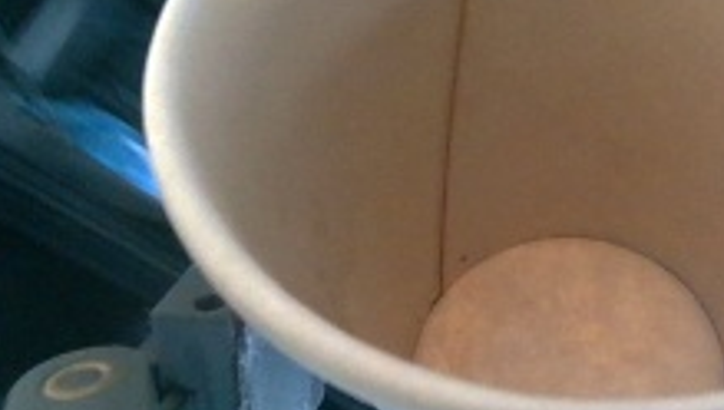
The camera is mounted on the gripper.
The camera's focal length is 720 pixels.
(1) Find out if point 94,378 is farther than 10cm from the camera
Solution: No.
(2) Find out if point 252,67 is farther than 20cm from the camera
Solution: No.
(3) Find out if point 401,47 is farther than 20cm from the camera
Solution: No.
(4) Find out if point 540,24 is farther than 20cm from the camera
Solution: No.
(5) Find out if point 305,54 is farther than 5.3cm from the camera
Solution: Yes.
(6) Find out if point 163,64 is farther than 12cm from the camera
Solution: No.
